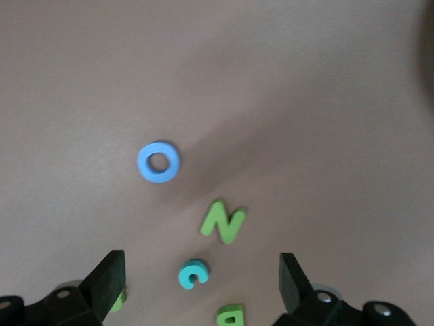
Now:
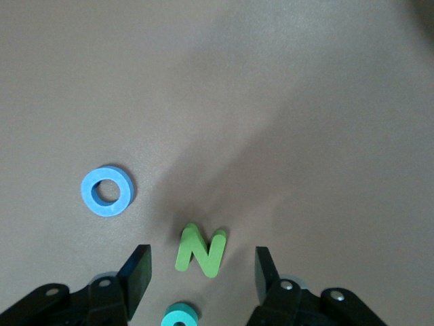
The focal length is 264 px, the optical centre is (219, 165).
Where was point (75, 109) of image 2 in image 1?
[144, 90]
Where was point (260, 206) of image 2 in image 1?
[275, 193]
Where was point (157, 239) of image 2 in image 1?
[190, 207]
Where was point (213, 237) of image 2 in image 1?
[235, 212]
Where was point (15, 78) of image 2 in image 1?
[99, 55]
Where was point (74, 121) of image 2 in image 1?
[141, 100]
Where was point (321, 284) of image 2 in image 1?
[309, 260]
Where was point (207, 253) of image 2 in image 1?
[228, 224]
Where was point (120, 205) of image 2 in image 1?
[168, 174]
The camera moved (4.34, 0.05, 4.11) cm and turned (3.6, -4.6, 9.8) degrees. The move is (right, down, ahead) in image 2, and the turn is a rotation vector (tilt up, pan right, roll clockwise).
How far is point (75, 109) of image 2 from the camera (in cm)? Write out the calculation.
Same point in image 1: (144, 90)
Lens distortion: small
Without the rotation = (144, 90) rotated by (-3.6, 4.6, -9.8) degrees = (157, 120)
Shift in x = 157 - 75 = 82 px
Pixels from centre = 157 - 219 = -62 px
Depth = (focal length * move right - pixels from centre * move ahead) / shift = (264 * 4.34 - (-62) * 4.11) / 82 = (1145.76 - (-254.82)) / 82 = 1400.58 / 82 = 17.1 cm
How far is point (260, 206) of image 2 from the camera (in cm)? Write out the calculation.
Same point in image 1: (275, 193)
Lens distortion: small
Without the rotation = (275, 193) rotated by (-3.6, 4.6, -9.8) degrees = (304, 199)
Shift in x = 304 - 260 = 44 px
Pixels from centre = 304 - 219 = 85 px
Depth = (focal length * move right - pixels from centre * move ahead) / shift = (264 * 4.34 - 85 * 4.11) / 44 = (1145.76 - 349.35) / 44 = 796.41 / 44 = 18.1 cm
